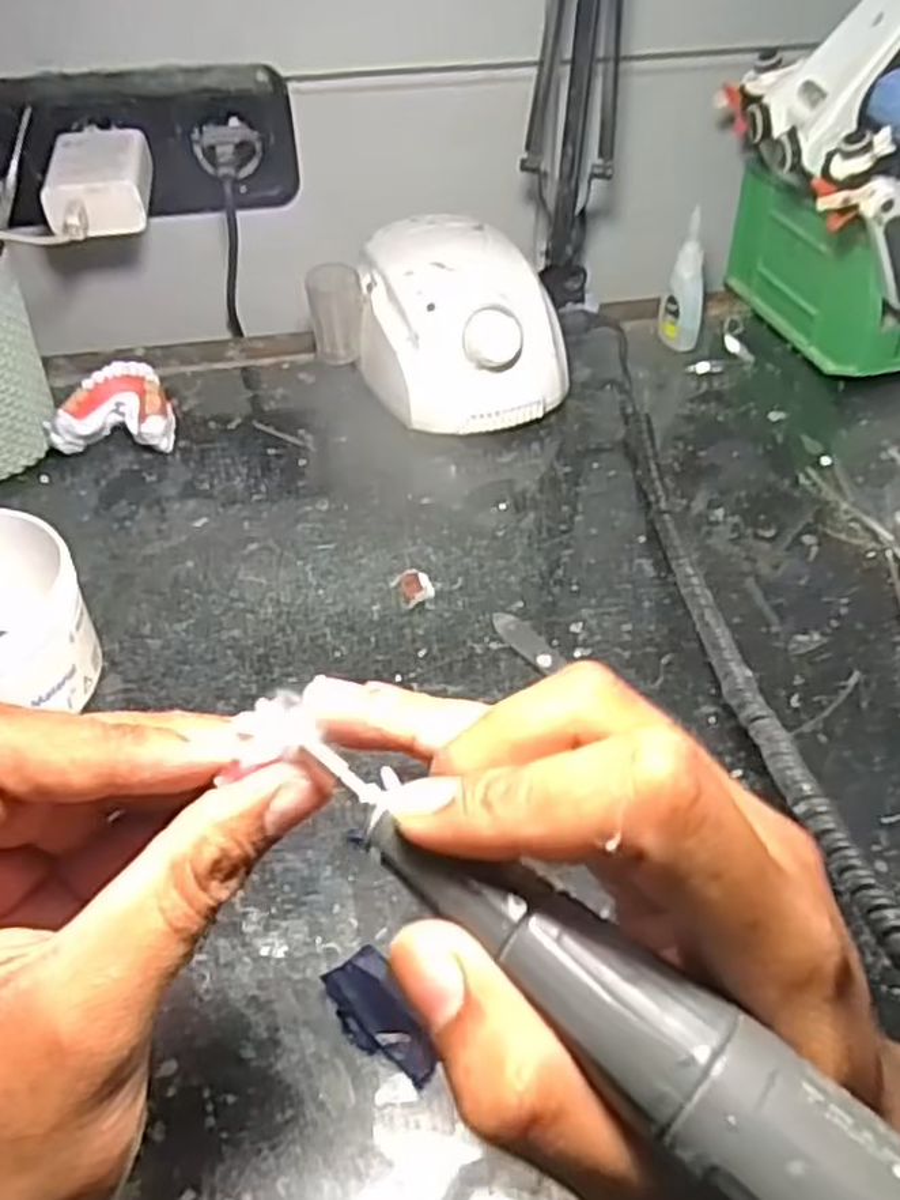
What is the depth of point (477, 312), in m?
0.499
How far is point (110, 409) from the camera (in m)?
0.501
